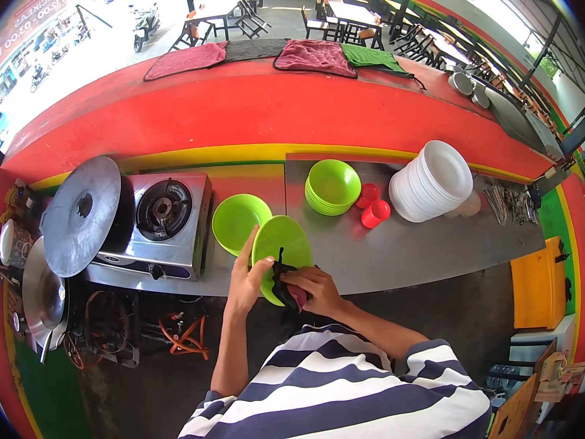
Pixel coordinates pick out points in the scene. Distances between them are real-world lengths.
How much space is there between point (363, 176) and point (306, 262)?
0.675 metres

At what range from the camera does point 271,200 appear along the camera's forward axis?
0.838m

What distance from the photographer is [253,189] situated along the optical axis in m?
0.865

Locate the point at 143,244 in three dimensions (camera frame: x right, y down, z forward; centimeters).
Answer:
(-49.6, 8.3, 62.2)

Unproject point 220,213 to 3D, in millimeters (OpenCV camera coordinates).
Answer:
(-205, -17, 612)

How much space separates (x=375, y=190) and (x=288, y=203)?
321mm

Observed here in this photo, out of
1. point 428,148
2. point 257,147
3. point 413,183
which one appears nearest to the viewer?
point 428,148

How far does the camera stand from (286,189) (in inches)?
33.08

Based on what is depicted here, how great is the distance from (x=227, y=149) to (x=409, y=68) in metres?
0.796

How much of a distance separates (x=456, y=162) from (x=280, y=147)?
0.638m

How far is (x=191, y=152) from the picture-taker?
0.814 metres

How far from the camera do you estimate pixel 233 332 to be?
1.110 ft

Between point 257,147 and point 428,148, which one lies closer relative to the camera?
point 428,148

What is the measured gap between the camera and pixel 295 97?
580 mm

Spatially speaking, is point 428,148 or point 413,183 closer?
point 428,148

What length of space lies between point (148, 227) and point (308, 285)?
1.863 feet

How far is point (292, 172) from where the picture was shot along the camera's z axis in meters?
0.848

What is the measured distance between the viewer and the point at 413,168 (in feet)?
2.167

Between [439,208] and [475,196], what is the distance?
0.409 m

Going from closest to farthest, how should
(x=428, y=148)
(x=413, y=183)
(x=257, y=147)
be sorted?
(x=428, y=148)
(x=413, y=183)
(x=257, y=147)

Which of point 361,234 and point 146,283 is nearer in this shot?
point 146,283

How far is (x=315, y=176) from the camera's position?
69.2 centimetres

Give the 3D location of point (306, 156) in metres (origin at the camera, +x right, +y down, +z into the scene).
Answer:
(0.051, -0.234, 0.809)
